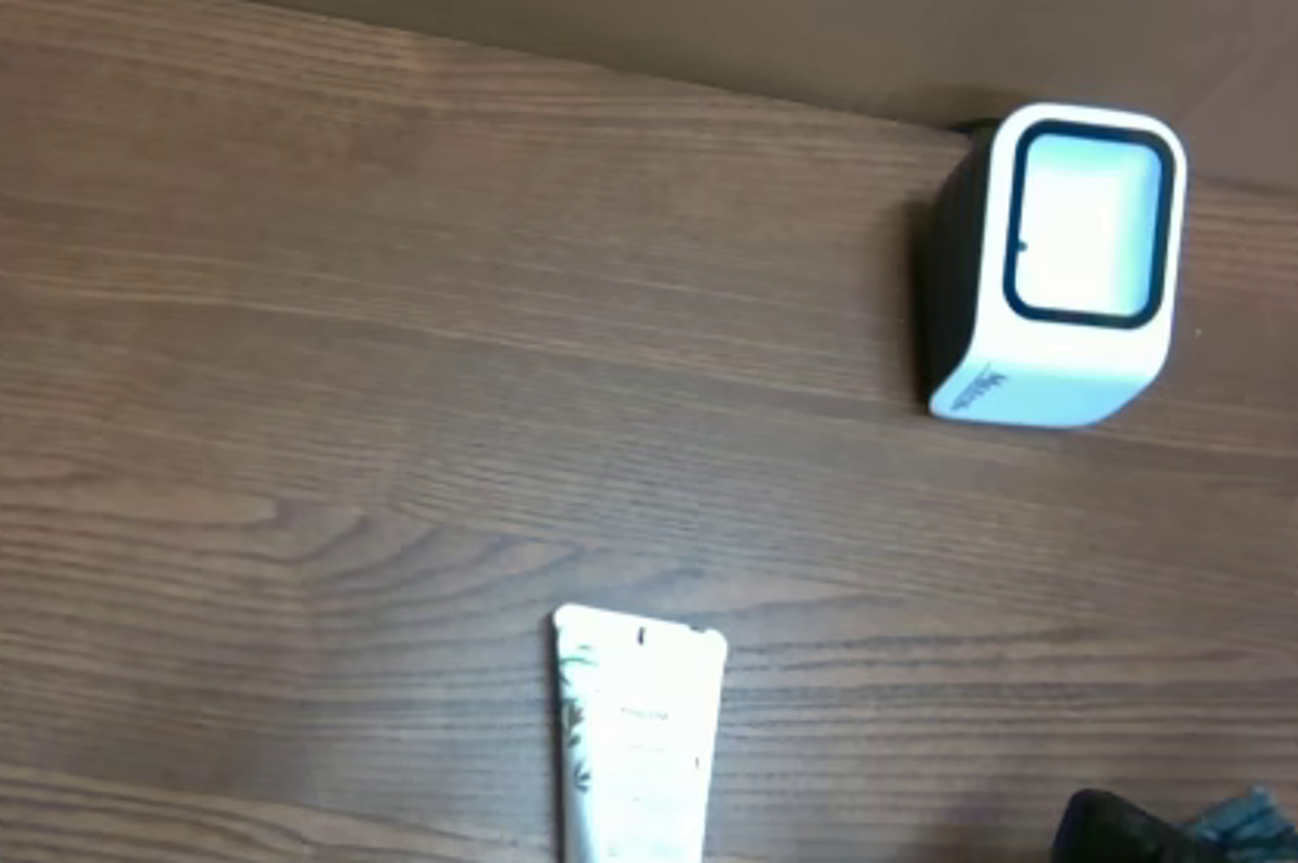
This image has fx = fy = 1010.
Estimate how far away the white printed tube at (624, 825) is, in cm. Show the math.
Physical span ≈ 5.3 cm
Edge pixels: (566, 825), (703, 825)
Span in pixels = 703 − 566 = 137 px
Depth = focal length × physical span ÷ span in pixels = 1010 × 5.3 ÷ 137 = 39.1 cm
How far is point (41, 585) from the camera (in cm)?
41.5
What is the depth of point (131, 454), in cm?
43.5
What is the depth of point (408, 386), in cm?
45.7
